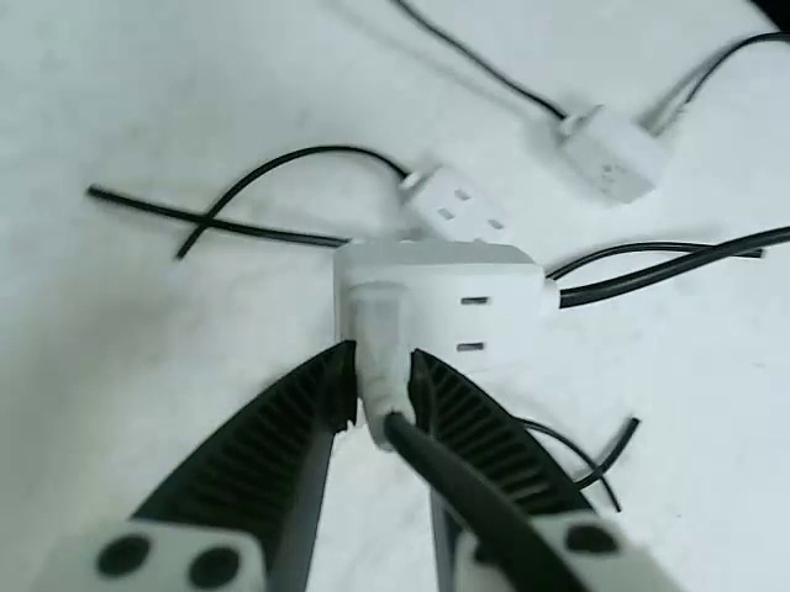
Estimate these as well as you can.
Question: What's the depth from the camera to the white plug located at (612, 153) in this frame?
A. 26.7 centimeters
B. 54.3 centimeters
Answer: A

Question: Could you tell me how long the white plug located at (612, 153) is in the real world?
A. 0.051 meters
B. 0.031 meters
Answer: A

